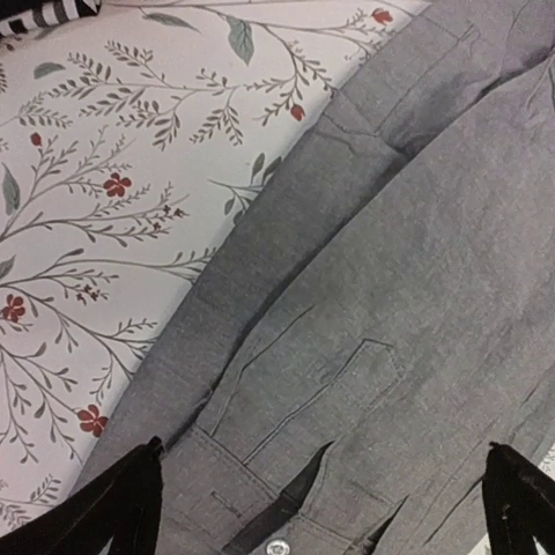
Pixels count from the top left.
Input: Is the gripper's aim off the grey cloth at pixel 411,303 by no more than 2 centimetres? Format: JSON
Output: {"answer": false}
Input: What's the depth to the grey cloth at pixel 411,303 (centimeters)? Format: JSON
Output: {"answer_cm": 21.4}
